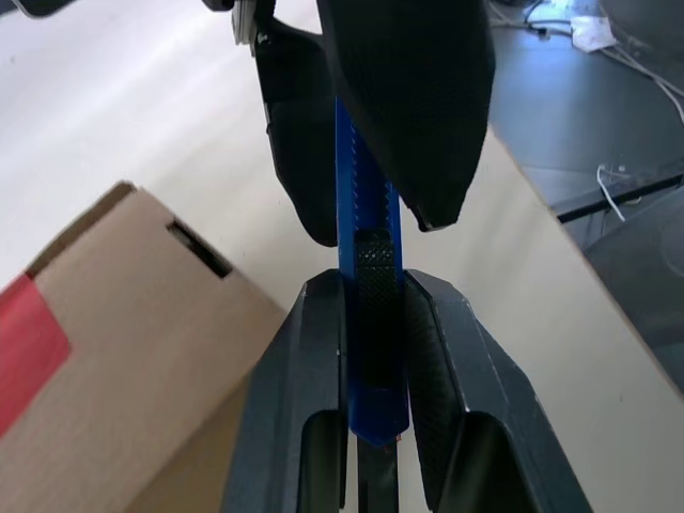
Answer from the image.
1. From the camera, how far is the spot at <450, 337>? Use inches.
The spot at <450, 337> sits about 2.7 in away.
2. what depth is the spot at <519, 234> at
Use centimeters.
It's roughly 22.0 cm from the lens.
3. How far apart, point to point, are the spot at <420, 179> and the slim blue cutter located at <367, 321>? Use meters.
roughly 0.031 m
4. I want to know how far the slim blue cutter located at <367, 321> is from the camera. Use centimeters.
Around 8.9 cm.
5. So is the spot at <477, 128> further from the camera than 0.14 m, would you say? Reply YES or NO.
NO
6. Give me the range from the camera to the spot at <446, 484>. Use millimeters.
That's 65 mm.
